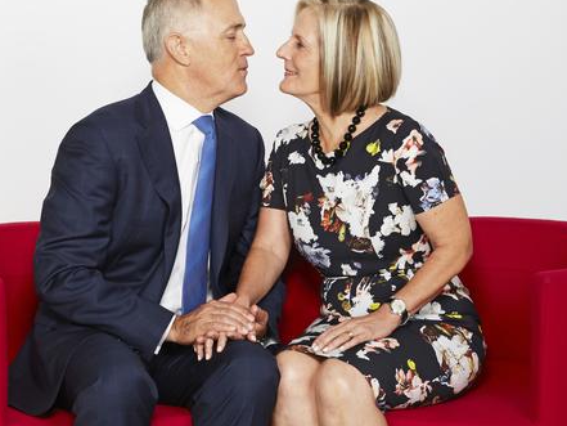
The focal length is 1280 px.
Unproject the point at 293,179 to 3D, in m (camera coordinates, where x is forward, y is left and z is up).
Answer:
(3.51, -0.03, 0.09)

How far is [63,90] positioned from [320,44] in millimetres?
1314

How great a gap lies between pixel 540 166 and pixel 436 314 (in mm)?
1311

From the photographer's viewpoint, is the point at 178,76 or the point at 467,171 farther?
the point at 467,171

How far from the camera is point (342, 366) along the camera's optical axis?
3065mm

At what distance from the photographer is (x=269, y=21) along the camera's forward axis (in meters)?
4.33

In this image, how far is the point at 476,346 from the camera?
334cm

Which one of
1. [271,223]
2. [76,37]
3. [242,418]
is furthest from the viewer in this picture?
[76,37]

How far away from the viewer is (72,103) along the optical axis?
14.3ft

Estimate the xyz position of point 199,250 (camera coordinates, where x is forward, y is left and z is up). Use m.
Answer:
(3.46, 0.23, -0.10)

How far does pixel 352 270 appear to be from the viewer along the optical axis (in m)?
3.46

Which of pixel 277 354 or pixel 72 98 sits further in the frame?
pixel 72 98

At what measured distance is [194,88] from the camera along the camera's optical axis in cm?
343

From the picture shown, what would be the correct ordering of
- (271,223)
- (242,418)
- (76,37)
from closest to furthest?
(242,418), (271,223), (76,37)

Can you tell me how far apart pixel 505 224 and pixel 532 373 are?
0.77 metres

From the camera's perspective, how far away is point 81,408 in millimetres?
2955

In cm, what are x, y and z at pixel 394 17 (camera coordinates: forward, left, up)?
(437, -38, 67)

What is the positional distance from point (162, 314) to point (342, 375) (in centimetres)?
49

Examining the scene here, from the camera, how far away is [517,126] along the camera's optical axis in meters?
4.48

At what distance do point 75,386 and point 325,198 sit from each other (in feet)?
2.83

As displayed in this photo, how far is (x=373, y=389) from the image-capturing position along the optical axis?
10.1ft

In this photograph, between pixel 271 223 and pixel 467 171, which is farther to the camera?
pixel 467 171

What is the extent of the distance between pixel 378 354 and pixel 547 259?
2.86ft
